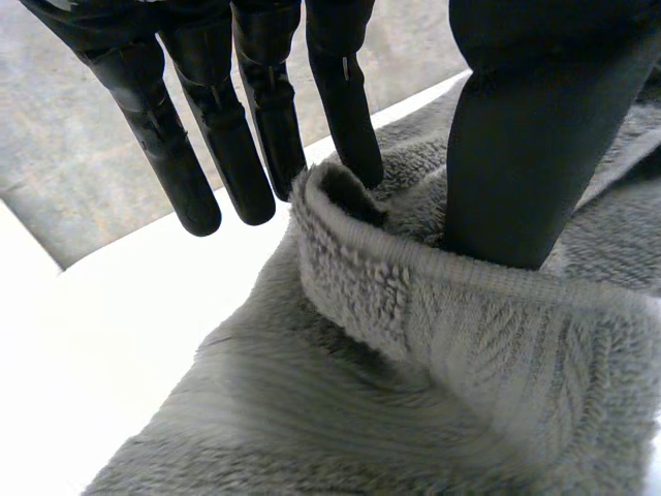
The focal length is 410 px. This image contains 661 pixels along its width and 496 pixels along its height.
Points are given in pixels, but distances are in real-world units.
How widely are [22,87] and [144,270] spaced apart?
1.133ft

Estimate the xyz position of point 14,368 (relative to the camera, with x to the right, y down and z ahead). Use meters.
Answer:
(-0.288, 0.106, 0.365)

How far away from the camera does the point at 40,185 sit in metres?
0.61

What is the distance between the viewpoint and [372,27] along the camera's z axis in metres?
0.60

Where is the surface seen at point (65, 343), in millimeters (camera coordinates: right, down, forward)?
(-241, 84, 364)

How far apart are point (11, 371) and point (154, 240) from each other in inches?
8.94

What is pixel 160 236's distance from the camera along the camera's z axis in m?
0.55

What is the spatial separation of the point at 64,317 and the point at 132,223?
261 mm

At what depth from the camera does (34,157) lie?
593 mm

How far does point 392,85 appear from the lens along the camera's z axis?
0.64m

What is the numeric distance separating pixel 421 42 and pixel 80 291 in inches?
23.43

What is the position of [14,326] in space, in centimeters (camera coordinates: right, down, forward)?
(-38.1, 9.0, 48.3)

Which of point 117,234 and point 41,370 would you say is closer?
point 41,370

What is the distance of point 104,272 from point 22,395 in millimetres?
226

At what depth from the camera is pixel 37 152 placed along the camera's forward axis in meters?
0.59

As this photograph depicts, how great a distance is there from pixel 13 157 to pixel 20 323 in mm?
265

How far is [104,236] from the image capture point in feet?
2.15

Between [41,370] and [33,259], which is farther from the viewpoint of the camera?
[33,259]

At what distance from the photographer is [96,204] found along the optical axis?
2.081ft

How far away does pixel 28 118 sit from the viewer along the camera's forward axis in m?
0.57
